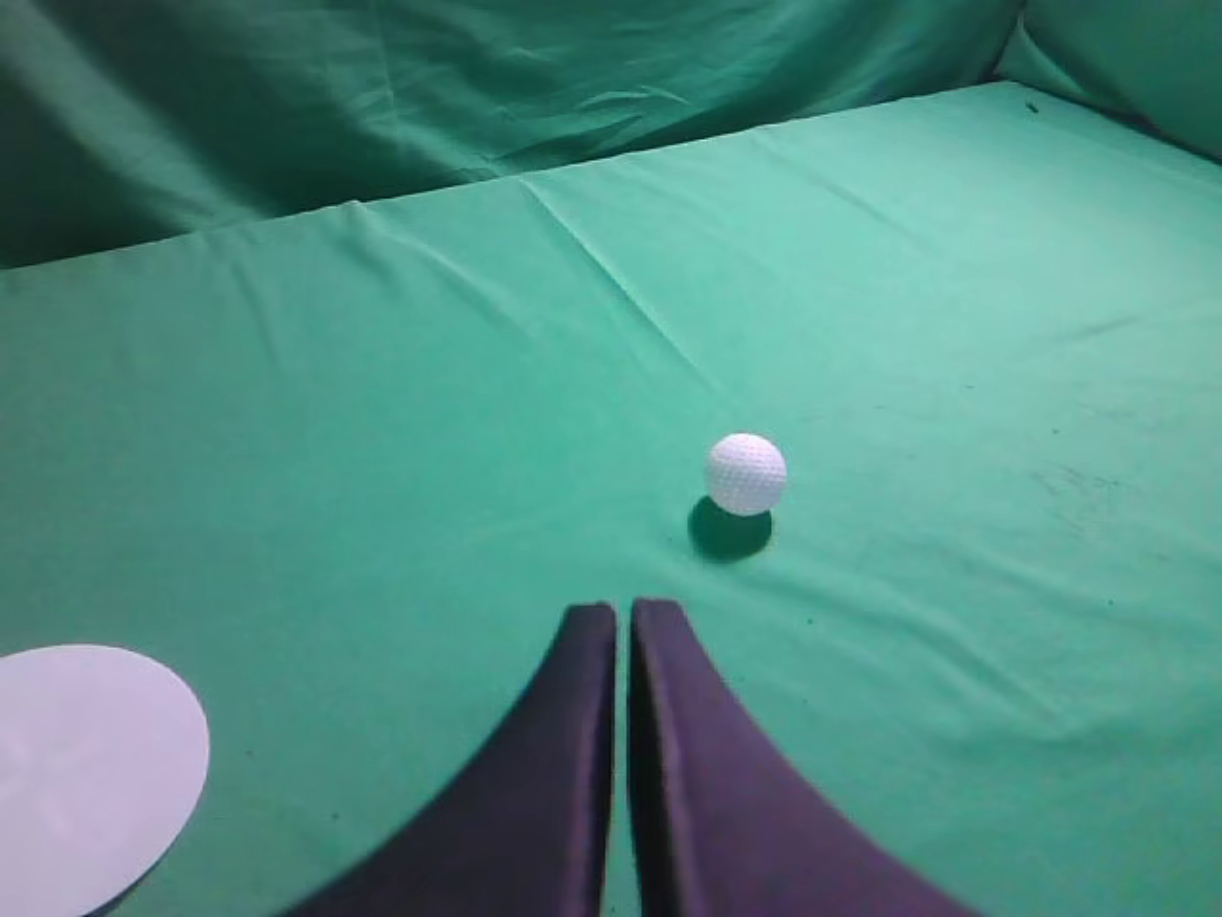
Between the white dimpled ball at column 745, row 469 and the pale round plate at column 104, row 730, which is further from where the shot was taken?
A: the white dimpled ball B: the pale round plate
A
teleop here, will the white dimpled ball at column 745, row 469 fit between the pads at 49 mm open?
A: No B: Yes
B
